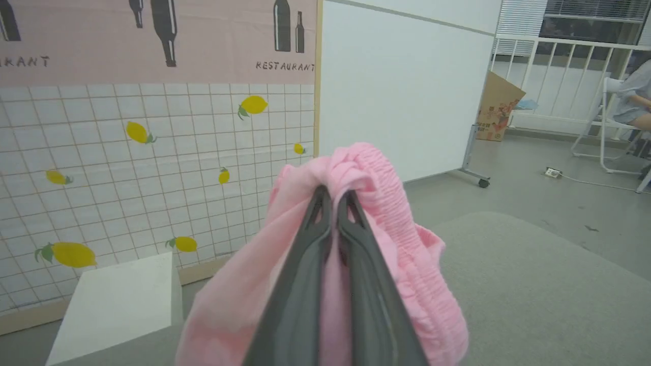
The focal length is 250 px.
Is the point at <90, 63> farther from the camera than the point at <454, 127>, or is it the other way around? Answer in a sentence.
The more distant is the point at <454, 127>.
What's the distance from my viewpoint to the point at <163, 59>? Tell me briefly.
Looks like 50.4 cm.
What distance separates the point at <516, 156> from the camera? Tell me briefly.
About 206.4 cm.
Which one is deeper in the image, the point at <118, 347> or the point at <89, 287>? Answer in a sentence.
I think the point at <89, 287>.
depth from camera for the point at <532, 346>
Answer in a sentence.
That's 27.1 cm.
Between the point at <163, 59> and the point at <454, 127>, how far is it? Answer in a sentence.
That's roughly 126.1 cm.
